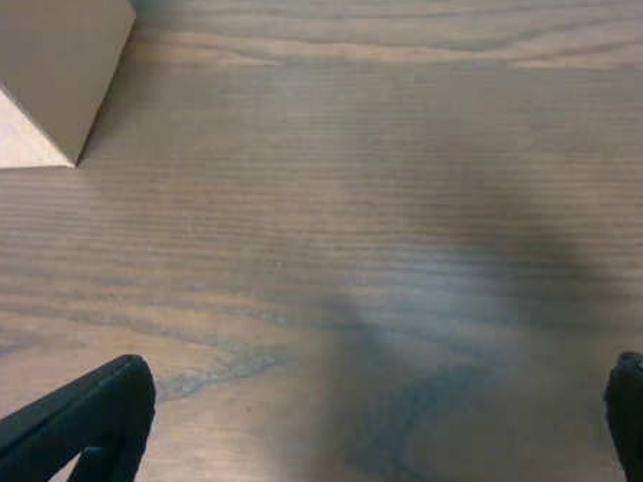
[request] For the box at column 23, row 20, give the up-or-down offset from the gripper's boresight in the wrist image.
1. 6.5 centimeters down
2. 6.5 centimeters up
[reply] 2.
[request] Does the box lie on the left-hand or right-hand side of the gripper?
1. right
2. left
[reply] 2.
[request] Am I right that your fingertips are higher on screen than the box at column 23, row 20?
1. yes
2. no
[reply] 2.
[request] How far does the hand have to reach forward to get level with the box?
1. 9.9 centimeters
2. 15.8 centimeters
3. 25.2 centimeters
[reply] 2.
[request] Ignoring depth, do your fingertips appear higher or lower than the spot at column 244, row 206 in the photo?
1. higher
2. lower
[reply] 2.
